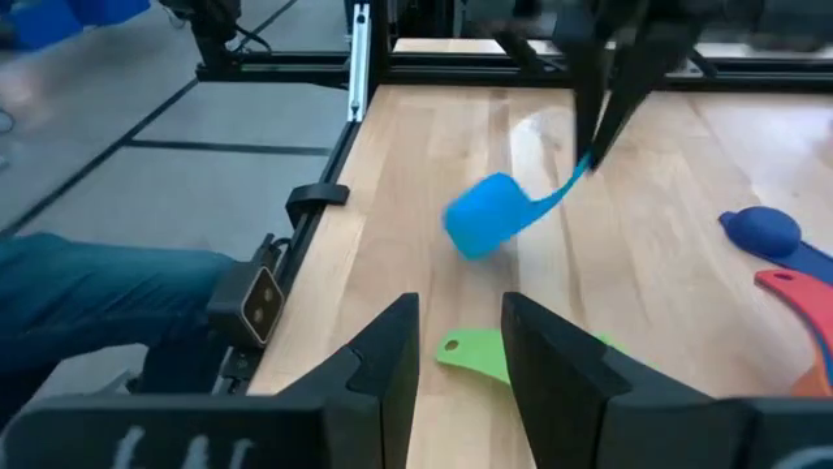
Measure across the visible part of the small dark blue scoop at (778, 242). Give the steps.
Physical span ~ 3.9 cm
Edge pixels: (772, 260), (789, 217)
Span in the image = sqrt((789 - 772)**2 + (260 - 217)**2) = 46 px
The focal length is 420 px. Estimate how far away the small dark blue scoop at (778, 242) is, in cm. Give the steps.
Depth = focal length * physical span / span in the image = 420 * 3.9 / 46 = 35.6 cm
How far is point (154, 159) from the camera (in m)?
1.98
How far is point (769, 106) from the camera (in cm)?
52.4
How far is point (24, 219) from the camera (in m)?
1.67
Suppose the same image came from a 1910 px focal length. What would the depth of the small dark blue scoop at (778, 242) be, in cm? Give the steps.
Depth = focal length * physical span / span in the image = 1910 * 3.9 / 46 = 161.9 cm
